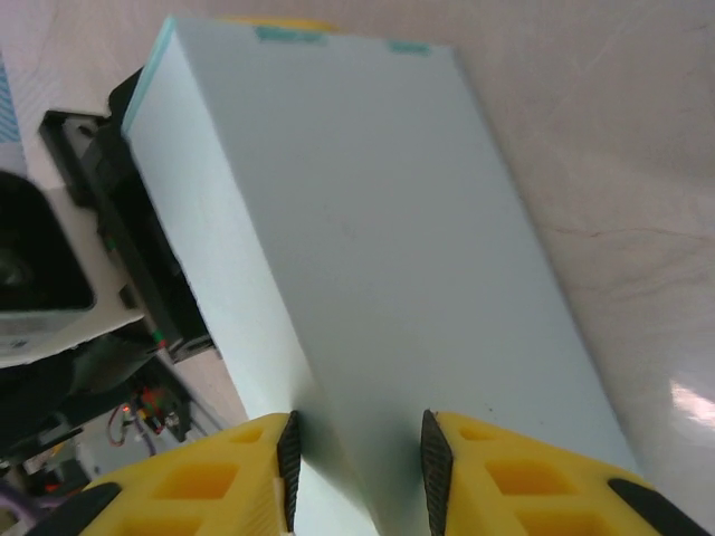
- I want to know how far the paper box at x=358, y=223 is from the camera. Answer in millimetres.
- 95 mm.
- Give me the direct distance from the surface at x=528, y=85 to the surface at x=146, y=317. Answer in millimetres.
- 139 mm.
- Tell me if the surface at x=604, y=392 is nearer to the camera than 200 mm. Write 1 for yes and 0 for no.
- 1
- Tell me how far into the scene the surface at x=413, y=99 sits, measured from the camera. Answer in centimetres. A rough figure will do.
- 12 cm.
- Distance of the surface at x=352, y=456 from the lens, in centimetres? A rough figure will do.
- 8 cm.
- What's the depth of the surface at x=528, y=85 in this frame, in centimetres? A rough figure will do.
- 14 cm.
